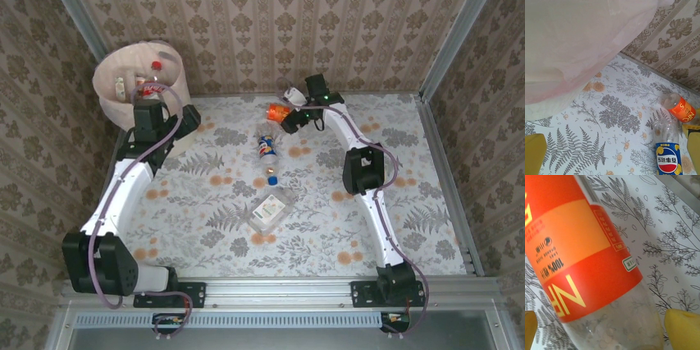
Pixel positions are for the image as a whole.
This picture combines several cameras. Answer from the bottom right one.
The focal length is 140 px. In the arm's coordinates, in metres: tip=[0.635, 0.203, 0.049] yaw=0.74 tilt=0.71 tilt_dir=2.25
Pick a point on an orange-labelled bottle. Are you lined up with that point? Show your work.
Orange-labelled bottle: at (572, 254)
Spot straight below the gripper: (600, 316)
Error right in the image ≈ -0.015 m
Error up in the image ≈ 0.031 m
Image right, in the arm's axes = (cos(yaw), sin(yaw)) = (cos(0.74), sin(0.74)) = (0.738, 0.674)
Image up, in the arm's axes = (-sin(yaw), cos(yaw)) = (-0.674, 0.738)
Move = error right × image right + error up × image up = -0.015 × (0.738, 0.674) + 0.031 × (-0.674, 0.738) = (-0.032, 0.013) m
New position = tip + move = (0.635, 0.203) + (-0.032, 0.013) = (0.603, 0.216) m
Length of the move = √((-0.032)² + 0.013²) = 0.035 m
Lined up (within 0.02 m)? 0.035 ≥ 0.02, so no
